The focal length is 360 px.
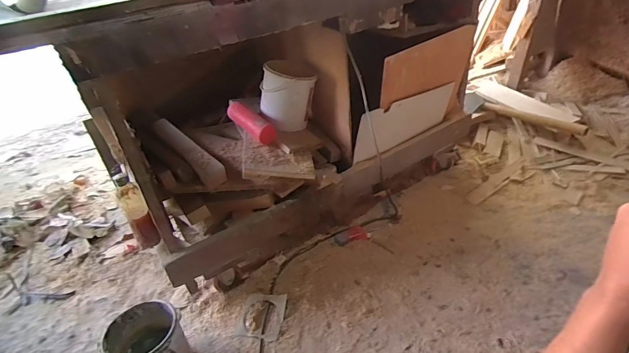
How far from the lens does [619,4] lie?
6.438 ft

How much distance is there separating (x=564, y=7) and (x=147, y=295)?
2.589 metres

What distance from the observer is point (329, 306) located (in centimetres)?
111.7

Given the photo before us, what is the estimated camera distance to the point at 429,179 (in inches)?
61.05

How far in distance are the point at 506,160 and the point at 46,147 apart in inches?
108.73

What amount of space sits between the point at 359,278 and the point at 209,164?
607 mm

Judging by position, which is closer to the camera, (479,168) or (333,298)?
(333,298)

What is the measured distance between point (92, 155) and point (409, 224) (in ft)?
6.221

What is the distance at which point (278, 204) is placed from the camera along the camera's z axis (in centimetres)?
113.0

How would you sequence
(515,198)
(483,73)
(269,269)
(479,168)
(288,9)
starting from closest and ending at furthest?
(288,9)
(269,269)
(515,198)
(479,168)
(483,73)

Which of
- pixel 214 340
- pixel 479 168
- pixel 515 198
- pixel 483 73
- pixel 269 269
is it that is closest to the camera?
pixel 214 340

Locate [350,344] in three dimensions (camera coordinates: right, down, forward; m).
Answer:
(0.104, 0.479, 1.015)

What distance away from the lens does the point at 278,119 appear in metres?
1.212

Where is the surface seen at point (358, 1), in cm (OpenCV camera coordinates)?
(11.9, -47.3, 96.2)

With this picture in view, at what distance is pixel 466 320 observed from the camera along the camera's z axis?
1.037 m

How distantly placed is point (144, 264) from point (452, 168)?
4.325 feet

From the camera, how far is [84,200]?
167.3 centimetres

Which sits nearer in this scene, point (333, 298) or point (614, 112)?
point (333, 298)

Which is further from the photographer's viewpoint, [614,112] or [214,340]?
[614,112]

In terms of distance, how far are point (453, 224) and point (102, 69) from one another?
1210 mm

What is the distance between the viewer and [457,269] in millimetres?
1188

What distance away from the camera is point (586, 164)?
60.45 inches

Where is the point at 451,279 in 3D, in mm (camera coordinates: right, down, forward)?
(444, 335, 1156)
